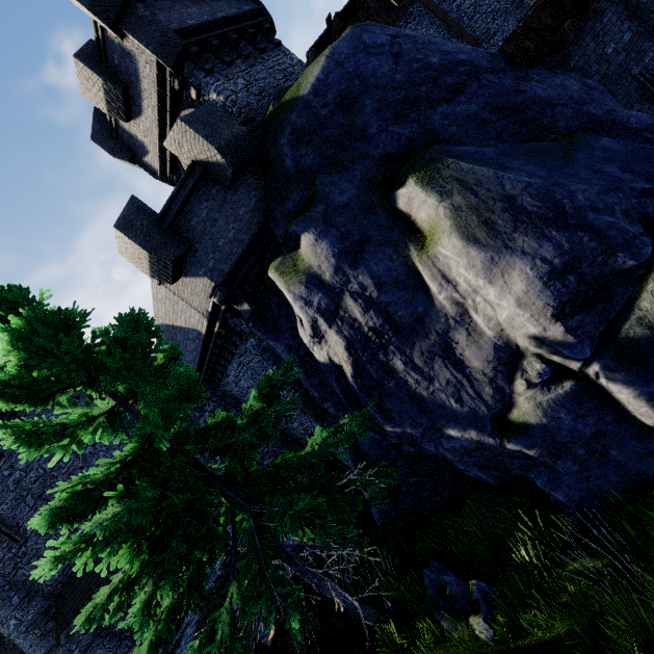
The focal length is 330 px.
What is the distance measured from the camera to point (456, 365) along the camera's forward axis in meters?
6.48

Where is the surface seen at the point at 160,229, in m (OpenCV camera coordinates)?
(-4.84, -2.84, 9.67)

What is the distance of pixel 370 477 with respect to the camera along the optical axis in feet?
22.2

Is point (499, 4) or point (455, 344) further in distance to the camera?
point (499, 4)

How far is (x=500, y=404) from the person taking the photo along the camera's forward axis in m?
6.10

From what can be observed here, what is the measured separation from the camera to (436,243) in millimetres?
6434

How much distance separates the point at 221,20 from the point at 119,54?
12.0ft

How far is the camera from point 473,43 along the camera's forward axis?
51.1ft

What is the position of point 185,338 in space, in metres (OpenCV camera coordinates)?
(-6.15, 0.50, 14.43)

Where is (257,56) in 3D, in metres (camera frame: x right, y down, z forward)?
(-2.57, -9.98, 12.36)

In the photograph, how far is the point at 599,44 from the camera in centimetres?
856

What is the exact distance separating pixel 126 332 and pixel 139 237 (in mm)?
4928

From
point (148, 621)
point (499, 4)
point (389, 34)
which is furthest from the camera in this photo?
point (499, 4)

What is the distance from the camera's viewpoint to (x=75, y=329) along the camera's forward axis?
19.7 ft

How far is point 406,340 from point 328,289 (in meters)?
2.15

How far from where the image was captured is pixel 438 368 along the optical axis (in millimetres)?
6664

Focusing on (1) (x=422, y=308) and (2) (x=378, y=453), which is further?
(2) (x=378, y=453)

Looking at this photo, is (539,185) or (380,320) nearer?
(539,185)

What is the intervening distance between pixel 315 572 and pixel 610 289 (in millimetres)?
6878

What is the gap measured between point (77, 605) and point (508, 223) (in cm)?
2474

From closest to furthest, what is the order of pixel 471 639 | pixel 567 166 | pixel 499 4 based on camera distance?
pixel 471 639, pixel 567 166, pixel 499 4

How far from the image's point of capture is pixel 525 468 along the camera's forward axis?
617 centimetres

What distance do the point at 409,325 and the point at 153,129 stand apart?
12.5 m
